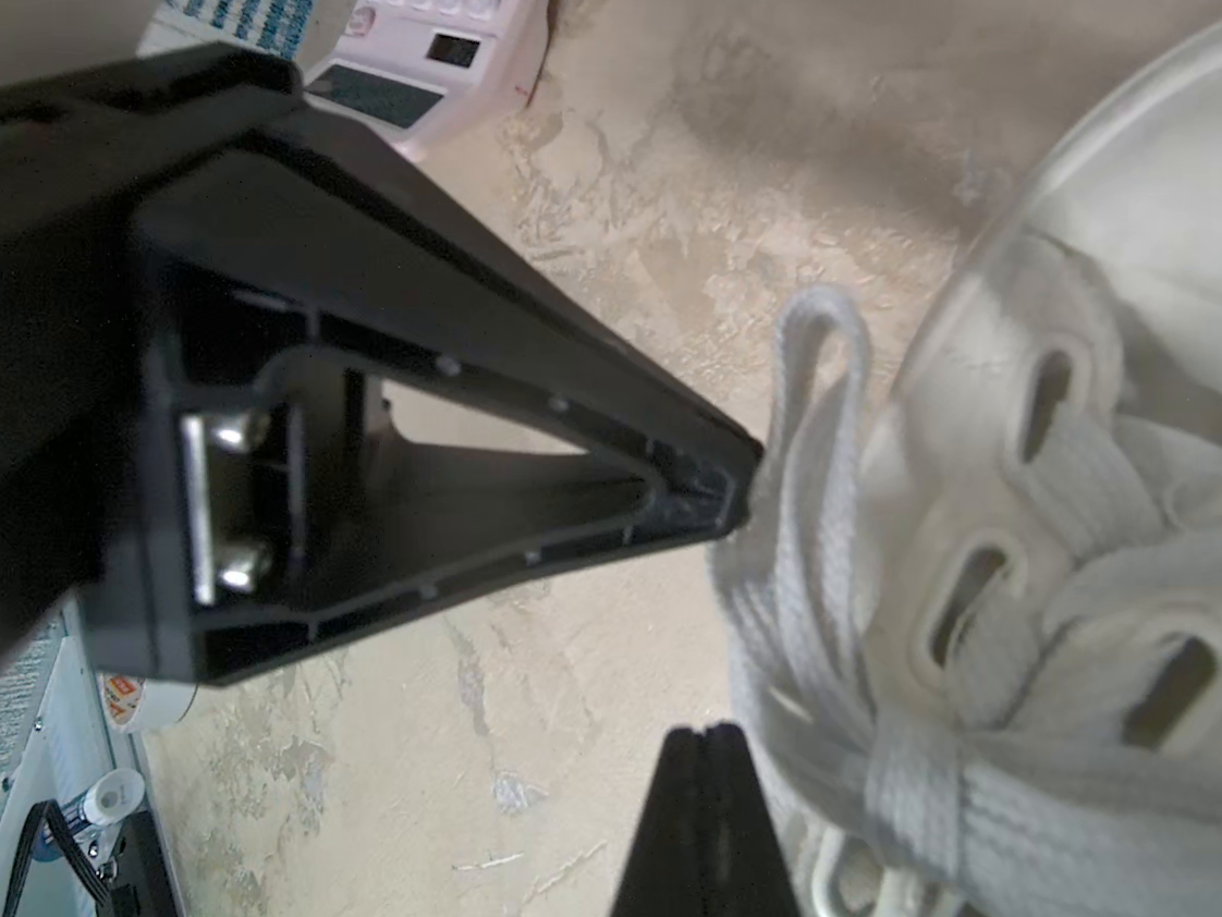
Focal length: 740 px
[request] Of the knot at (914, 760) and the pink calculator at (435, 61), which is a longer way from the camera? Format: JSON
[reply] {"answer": "pink calculator"}
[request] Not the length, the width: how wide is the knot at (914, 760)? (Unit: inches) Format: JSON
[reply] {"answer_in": 0.4}
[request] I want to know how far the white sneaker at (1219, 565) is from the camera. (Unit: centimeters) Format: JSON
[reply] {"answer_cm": 9.2}
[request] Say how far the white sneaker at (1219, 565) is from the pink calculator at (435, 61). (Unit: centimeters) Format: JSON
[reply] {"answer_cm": 27.8}
